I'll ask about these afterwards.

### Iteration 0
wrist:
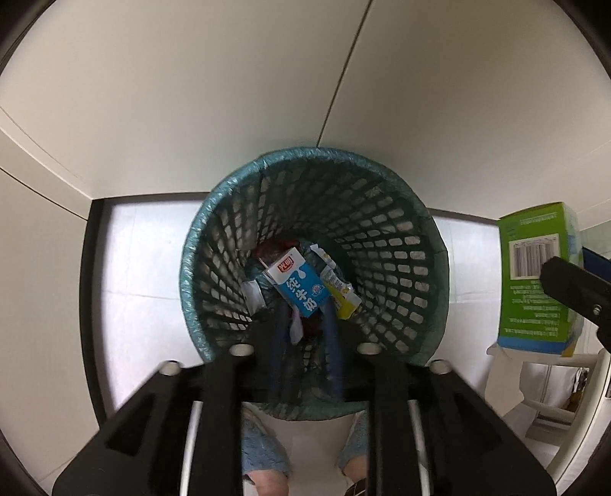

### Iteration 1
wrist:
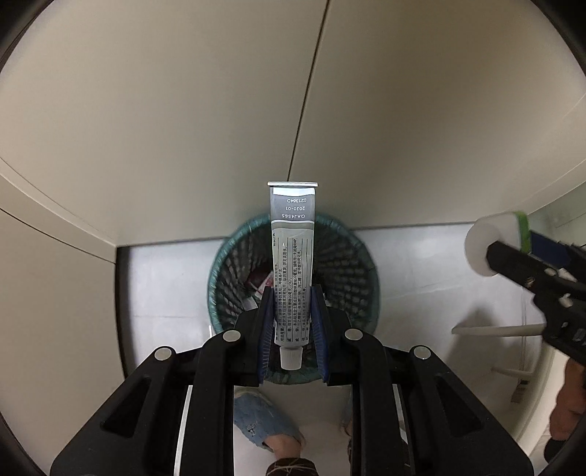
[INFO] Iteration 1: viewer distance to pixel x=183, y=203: 0.318m.
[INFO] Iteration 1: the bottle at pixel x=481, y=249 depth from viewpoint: 0.110m.
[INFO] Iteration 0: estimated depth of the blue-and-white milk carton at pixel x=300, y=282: 0.395m.
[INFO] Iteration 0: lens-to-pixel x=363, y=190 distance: 0.275m.
